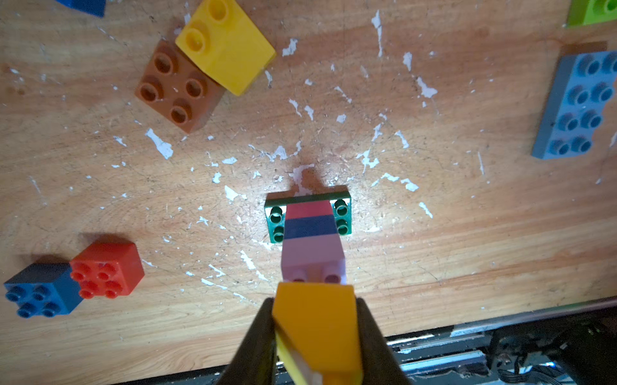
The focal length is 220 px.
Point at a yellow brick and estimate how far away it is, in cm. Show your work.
Location: (221, 40)
Edge pixels: (202, 71), (248, 17)
Apparent size = √((248 - 202)² + (71 - 17)²) = 71 px
Actual size ≈ 3.1 cm
Distance = focal length · actual size / apparent size = 220 · 3.1 / 71 = 9.6 cm
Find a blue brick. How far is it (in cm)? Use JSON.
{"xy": [558, 138], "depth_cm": 15.1}
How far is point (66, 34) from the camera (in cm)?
11.6
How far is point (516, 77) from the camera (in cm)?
14.2
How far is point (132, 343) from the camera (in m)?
0.212
